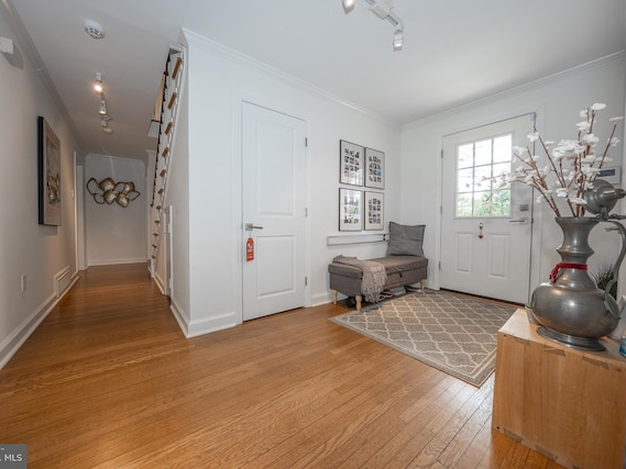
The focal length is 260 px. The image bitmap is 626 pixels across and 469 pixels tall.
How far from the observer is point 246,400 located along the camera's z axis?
136 centimetres

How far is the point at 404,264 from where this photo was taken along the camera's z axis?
3263mm

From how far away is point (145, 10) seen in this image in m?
1.86

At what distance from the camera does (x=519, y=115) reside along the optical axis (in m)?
3.06

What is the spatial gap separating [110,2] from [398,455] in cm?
316

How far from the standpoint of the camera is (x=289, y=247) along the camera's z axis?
279cm

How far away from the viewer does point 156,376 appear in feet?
5.06

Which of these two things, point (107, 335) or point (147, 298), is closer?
point (107, 335)

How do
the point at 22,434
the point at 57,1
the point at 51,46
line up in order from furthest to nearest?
the point at 51,46, the point at 57,1, the point at 22,434

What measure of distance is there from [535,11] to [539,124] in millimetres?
1329

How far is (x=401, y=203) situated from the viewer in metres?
4.14

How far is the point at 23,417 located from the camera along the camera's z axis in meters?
1.17

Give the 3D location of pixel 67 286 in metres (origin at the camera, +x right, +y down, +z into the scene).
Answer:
(-3.37, 0.71, 3.47)

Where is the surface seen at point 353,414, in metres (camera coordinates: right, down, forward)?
(0.19, 0.87, 1.28)

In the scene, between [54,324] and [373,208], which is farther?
[373,208]

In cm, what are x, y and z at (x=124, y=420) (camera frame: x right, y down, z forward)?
(-88, 87, 119)

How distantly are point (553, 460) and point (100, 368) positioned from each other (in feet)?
7.67

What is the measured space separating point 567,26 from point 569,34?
13 cm

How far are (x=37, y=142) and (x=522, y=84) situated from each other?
5.02 m

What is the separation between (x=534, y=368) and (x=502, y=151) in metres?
2.90

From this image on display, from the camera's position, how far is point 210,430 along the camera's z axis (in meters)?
1.15

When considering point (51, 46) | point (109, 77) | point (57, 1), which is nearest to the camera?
point (57, 1)

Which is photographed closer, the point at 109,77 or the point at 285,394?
the point at 285,394
